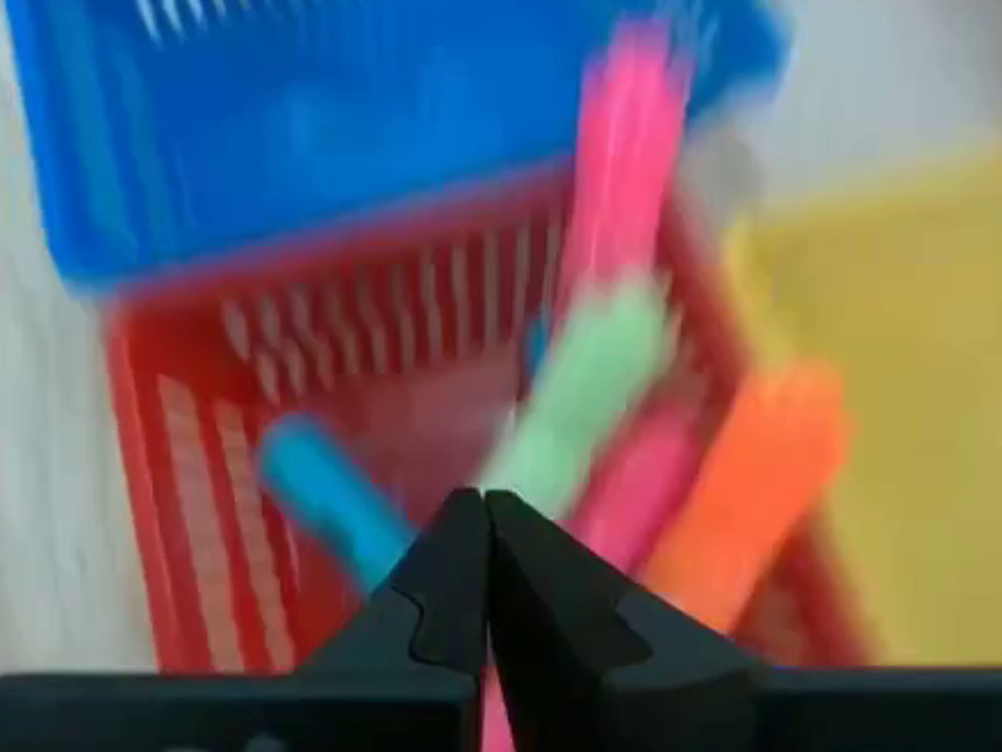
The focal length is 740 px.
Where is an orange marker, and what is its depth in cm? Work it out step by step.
Pixel: (775, 459)
Endpoints: (705, 463), (805, 517)
Apparent span = sqrt((805 - 705)^2 + (517 - 463)^2) = 114 px
True span ≈ 1.8 cm
Depth = focal length * true span / apparent span = 740 * 1.8 / 114 = 11.7 cm
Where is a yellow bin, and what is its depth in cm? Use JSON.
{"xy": [946, 281], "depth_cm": 17.9}
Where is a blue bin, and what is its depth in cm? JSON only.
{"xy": [258, 101], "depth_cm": 21.1}
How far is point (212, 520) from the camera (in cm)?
14.8
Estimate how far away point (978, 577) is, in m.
0.168
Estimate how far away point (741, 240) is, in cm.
13.4
